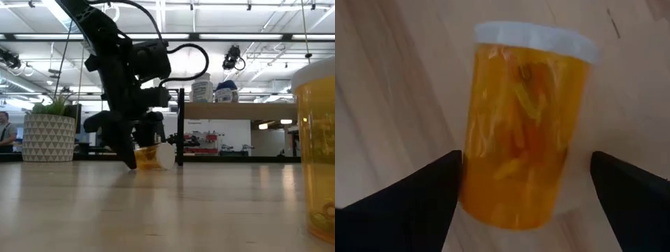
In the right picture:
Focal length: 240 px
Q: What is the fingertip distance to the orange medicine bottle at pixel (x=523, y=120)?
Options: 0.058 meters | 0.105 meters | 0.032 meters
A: 0.032 meters
